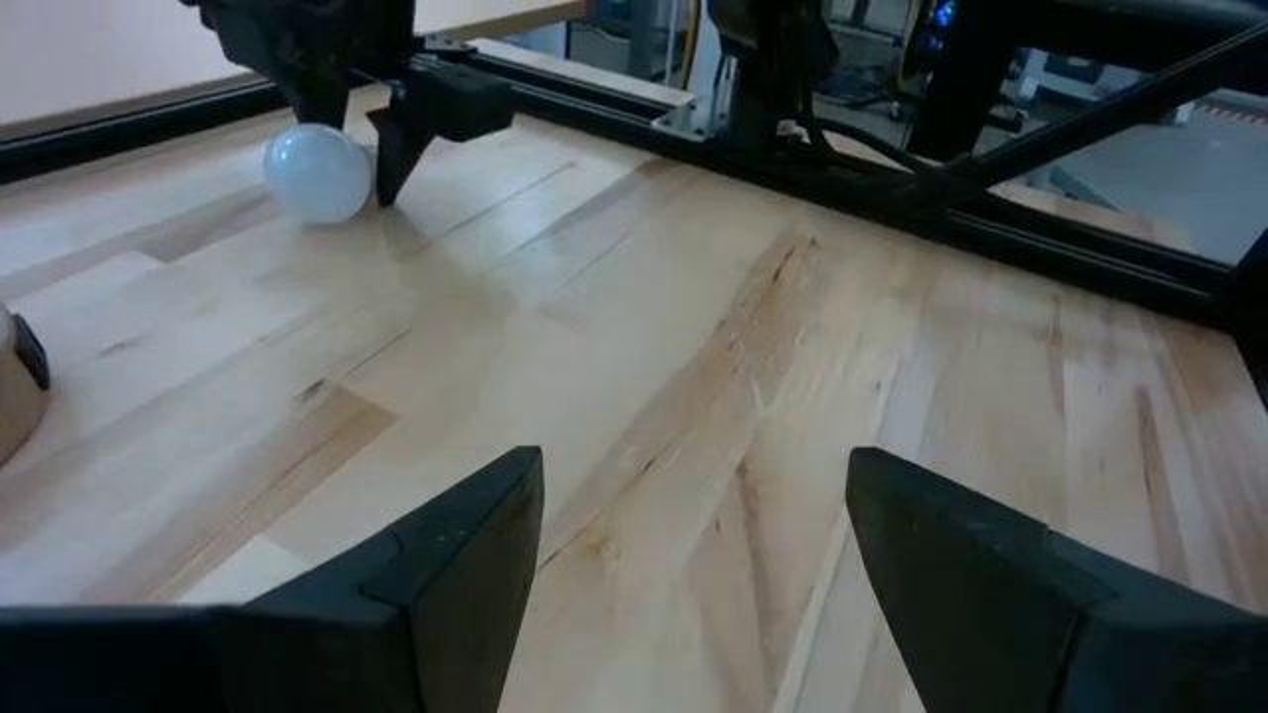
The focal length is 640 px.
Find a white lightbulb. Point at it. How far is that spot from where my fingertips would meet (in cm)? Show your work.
Where the fingertips would meet: at (698, 474), depth ~ 11.0 cm
White lightbulb: at (314, 159), depth ~ 36.7 cm
Forward = object depth - fingertip depth = 36.7 - 11.0 = 25.7 cm
Right of the fingertips ~ -19.7 cm
Down from the fingertips ~ -13.6 cm
Distance = sqrt(forward**2 + right**2 + down**2) = sqrt(25.7**2 + (-19.7)**2 + (-13.6)**2) = 35.1 cm
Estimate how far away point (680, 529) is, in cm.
25.4
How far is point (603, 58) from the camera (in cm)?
241.4
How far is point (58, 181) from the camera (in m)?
0.41
